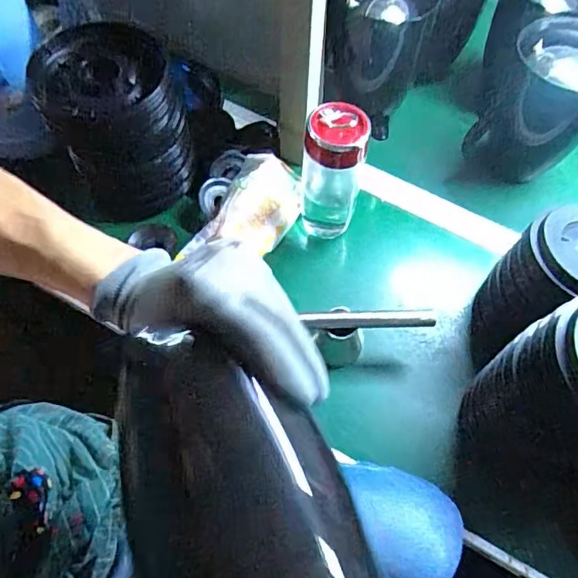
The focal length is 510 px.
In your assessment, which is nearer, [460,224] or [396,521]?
[396,521]

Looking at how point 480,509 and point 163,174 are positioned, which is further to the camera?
point 163,174

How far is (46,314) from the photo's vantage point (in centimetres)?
64.9

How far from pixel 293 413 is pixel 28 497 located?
0.236m

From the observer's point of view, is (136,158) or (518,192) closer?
(136,158)

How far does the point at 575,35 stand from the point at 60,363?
780mm

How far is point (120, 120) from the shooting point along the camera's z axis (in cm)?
57.8

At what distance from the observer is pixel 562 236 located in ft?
1.652

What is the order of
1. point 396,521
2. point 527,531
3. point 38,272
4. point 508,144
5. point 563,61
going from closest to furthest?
point 38,272 < point 396,521 < point 527,531 < point 563,61 < point 508,144

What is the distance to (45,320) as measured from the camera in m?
0.652

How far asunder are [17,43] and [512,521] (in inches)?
27.81

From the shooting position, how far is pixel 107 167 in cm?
63.7

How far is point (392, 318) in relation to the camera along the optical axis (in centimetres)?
54.6

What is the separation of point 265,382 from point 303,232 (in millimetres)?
393

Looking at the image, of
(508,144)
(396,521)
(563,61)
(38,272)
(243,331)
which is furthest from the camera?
(508,144)

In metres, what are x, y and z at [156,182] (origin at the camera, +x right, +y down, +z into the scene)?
(-0.162, -0.131, 0.634)

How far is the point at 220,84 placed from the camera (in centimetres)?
73.3

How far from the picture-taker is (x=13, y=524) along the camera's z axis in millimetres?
386

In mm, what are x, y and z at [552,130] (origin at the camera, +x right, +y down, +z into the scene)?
(350, -210, 655)

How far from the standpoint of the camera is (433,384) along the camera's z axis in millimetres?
575

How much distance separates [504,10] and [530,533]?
691mm

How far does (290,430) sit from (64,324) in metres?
0.457

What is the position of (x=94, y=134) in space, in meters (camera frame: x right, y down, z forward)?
(-0.227, -0.181, 0.607)
